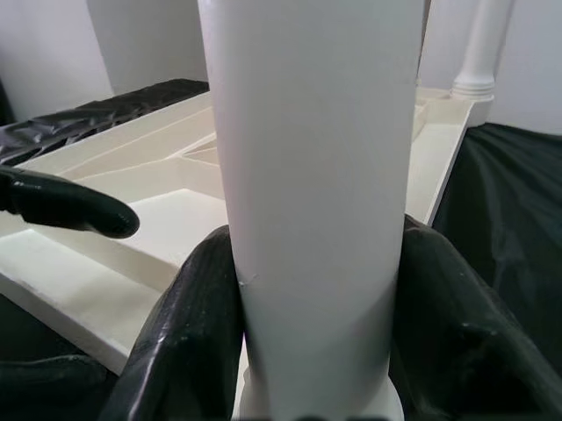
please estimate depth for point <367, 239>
6.3 cm
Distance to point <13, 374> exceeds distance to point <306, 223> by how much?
6.6 cm
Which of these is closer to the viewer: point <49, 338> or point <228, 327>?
point <228, 327>
